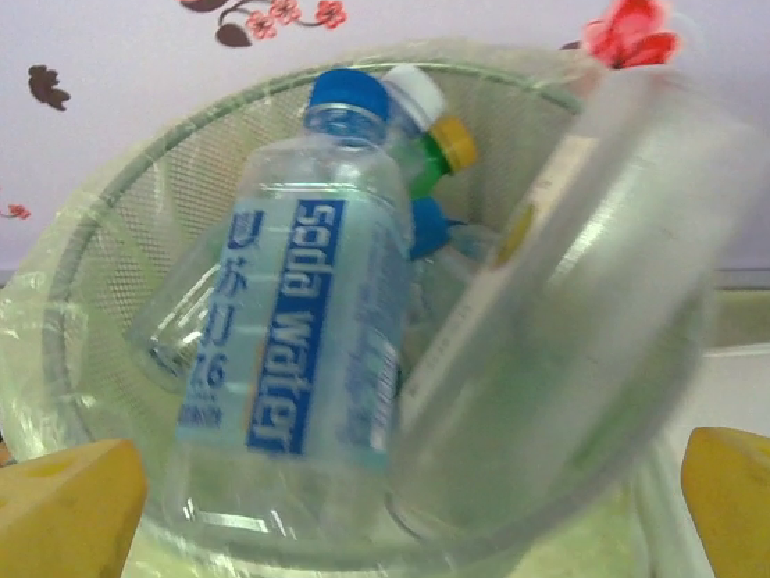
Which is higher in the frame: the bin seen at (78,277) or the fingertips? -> The bin seen at (78,277)
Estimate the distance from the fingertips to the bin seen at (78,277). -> Approximately 19.1 centimeters
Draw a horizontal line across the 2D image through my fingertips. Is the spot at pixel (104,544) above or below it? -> Below
